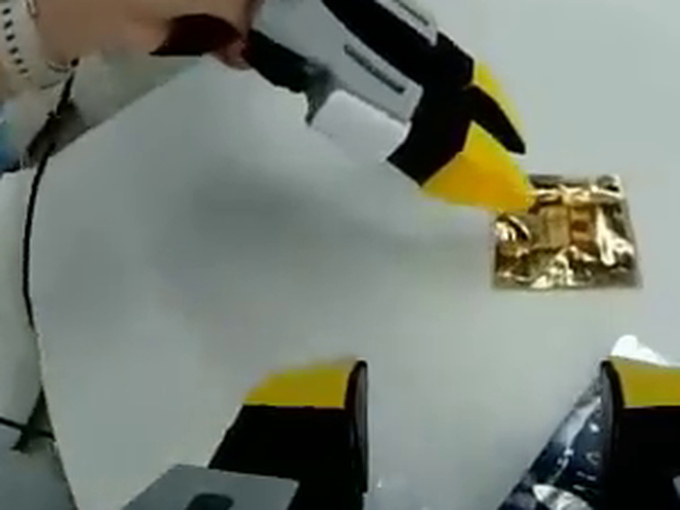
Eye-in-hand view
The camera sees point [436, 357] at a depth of 18.1 centimetres.
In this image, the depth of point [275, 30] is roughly 14.4 centimetres.
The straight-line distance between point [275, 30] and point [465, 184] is 9.2 centimetres.
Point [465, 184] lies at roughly 18.1 centimetres from the camera.
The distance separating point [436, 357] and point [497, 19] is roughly 27.7 centimetres.
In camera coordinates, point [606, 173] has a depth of 20.7 centimetres.
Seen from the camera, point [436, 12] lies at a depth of 35.4 centimetres.
